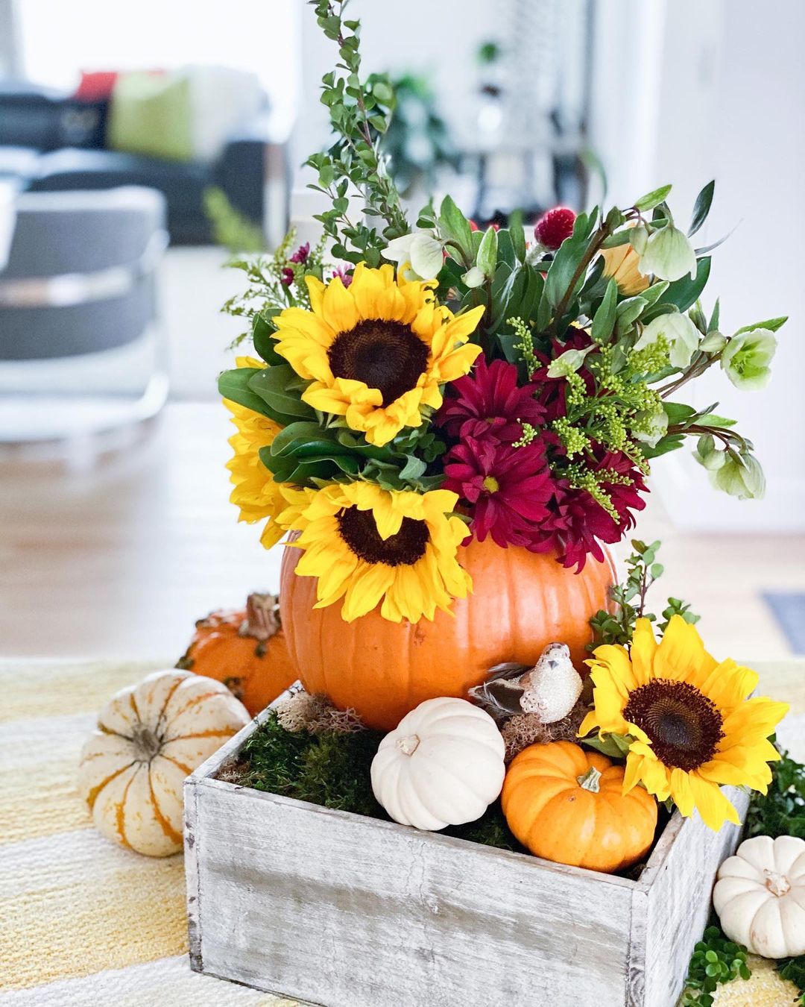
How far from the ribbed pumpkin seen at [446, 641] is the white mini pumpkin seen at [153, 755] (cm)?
About 26 cm
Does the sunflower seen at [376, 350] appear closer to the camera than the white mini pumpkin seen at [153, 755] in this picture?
Yes
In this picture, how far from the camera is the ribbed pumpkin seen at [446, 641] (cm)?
About 99 cm
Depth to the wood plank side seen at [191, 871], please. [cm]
About 99 cm
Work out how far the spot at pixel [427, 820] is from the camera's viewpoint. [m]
About 0.92 m
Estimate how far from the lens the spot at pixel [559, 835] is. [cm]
About 91 cm
